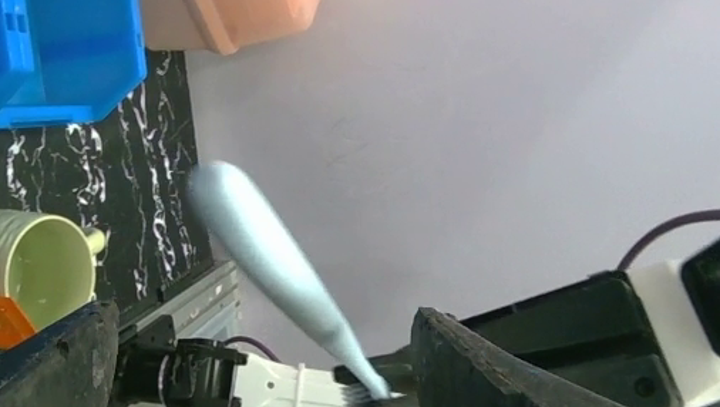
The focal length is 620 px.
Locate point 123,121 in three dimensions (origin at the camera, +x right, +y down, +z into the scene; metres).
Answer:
(-0.271, -0.094, 0.678)

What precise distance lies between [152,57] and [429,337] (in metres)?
0.697

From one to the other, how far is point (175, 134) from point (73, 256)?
0.371m

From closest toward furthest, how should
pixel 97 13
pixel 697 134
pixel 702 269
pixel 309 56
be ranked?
pixel 702 269
pixel 97 13
pixel 697 134
pixel 309 56

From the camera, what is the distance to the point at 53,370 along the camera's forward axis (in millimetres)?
97

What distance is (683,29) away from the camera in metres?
0.702

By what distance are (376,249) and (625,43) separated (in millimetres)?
380

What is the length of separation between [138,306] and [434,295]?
395 mm

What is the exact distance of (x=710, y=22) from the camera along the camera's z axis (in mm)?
694

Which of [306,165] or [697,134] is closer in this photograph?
[697,134]

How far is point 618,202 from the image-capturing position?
29.99 inches

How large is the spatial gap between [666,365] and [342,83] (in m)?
0.619

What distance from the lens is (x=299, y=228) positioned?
2.879ft

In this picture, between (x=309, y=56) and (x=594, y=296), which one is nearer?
(x=594, y=296)

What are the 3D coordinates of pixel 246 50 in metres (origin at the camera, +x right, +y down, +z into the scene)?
(-0.154, -0.205, 0.827)

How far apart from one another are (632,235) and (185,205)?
55.2 centimetres

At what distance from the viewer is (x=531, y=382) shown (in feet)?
0.318

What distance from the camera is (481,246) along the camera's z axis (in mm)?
821

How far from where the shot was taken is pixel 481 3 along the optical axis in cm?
75.7

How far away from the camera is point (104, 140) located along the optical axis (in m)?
0.645

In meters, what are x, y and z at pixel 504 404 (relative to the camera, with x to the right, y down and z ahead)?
(0.020, 0.029, 0.091)

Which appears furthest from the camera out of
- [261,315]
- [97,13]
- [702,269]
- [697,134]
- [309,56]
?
[261,315]

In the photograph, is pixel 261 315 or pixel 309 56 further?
pixel 261 315
